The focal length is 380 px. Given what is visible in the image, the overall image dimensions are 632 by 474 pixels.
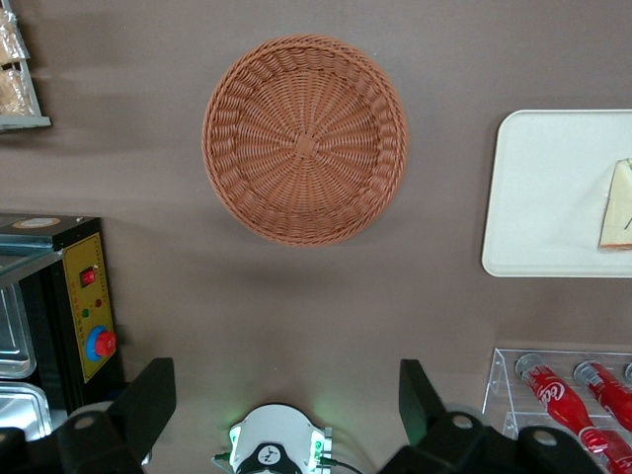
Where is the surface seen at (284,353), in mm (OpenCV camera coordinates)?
(-63, 206, 710)

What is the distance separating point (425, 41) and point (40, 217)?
2.165 feet

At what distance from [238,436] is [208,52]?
663mm

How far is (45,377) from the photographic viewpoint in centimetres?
58.1

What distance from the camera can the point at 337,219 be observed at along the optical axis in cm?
59.8

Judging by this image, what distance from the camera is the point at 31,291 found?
1.763 ft

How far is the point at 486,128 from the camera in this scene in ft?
1.895

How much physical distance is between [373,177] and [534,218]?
0.273m

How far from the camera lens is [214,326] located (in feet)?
2.292

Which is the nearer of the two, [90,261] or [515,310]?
[90,261]

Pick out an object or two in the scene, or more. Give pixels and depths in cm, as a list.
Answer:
- tray (543,197): 60.4 cm

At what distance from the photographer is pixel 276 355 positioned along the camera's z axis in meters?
0.712

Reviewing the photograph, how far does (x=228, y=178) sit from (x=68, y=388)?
41.0 centimetres

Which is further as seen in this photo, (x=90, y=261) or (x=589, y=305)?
(x=589, y=305)

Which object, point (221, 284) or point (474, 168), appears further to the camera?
point (221, 284)

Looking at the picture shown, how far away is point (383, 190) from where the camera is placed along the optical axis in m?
0.564

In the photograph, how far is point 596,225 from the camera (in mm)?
614

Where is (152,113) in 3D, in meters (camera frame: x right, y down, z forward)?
(-0.257, -0.200, 0.590)
